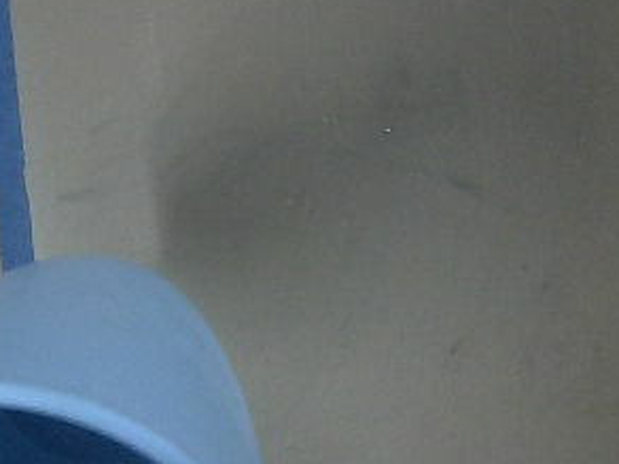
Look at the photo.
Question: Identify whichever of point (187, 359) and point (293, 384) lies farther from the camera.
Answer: Point (293, 384).

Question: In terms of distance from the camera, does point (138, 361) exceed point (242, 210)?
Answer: Nope.

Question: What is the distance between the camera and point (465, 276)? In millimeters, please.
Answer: ~292 mm.

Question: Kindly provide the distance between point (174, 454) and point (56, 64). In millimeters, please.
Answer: ~176 mm.

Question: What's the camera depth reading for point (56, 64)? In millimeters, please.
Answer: ~272 mm.

